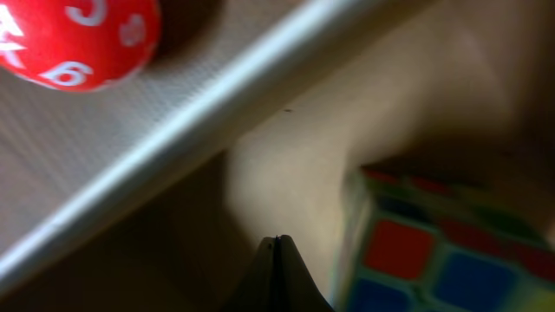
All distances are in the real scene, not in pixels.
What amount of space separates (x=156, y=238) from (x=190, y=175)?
0.05 meters

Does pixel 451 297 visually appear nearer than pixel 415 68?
Yes

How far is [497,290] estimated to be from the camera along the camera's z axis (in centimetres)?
7.2

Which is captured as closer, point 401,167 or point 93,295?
point 401,167

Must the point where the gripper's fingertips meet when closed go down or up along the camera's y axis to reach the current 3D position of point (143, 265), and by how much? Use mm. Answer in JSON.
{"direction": "down", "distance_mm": 34}

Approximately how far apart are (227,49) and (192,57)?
1.9 cm

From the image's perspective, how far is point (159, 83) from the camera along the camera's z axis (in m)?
0.14

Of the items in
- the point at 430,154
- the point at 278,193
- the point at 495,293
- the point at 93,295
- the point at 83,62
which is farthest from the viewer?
the point at 93,295

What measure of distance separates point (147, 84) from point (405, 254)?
138 mm

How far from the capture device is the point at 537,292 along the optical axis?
6.9 centimetres

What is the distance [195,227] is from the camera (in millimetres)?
157

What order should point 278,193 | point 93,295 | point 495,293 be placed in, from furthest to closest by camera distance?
1. point 93,295
2. point 278,193
3. point 495,293

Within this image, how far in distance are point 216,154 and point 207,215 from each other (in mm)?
35

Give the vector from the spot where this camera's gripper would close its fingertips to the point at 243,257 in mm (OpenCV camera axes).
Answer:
(-17, 22, 60)

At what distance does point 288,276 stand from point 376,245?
0.03m

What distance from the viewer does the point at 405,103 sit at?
118 millimetres

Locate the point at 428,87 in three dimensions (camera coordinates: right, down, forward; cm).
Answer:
(6.3, -2.8, 11.5)

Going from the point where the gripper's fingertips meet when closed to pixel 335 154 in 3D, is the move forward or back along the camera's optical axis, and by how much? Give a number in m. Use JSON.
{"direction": "forward", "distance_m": 0.035}

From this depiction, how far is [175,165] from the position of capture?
15.2 centimetres

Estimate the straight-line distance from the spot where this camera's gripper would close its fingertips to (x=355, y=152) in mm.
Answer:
61

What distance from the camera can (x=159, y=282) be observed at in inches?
6.81

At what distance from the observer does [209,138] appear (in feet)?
0.47

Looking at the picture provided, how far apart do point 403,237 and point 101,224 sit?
0.17 metres

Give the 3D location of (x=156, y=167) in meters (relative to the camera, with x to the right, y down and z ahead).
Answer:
(-0.066, 0.007, 0.156)

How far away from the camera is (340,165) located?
131 millimetres

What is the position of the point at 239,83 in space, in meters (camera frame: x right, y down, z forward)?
(-0.017, -0.034, 0.134)
